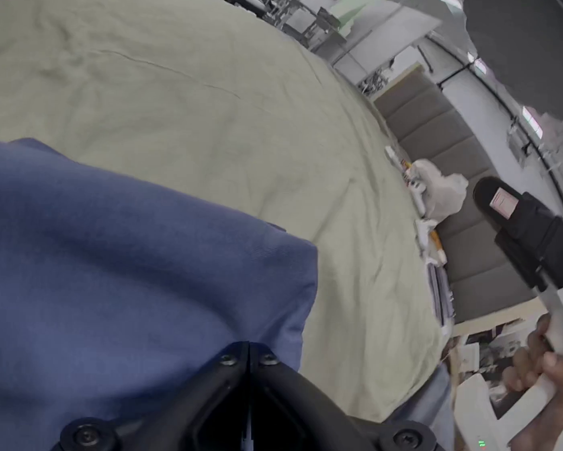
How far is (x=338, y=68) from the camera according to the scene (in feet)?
8.89

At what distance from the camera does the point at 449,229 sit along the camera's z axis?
2.383 ft

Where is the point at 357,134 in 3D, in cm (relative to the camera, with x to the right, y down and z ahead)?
(15.0, -17.6, 40.8)

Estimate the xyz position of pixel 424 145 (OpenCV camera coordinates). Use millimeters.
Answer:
(616, -348, 823)

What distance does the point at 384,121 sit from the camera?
834mm

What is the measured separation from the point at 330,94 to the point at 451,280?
763mm

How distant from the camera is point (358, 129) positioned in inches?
17.02

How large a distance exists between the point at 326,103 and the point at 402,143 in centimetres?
73.3

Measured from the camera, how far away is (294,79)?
32.1 centimetres

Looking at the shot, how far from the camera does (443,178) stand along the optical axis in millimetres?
621

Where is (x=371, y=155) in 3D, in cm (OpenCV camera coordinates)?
(17.5, -13.5, 40.9)

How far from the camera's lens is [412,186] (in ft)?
2.14

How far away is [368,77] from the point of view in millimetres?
2211

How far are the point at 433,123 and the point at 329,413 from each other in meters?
1.10

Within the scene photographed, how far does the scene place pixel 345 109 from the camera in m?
0.45
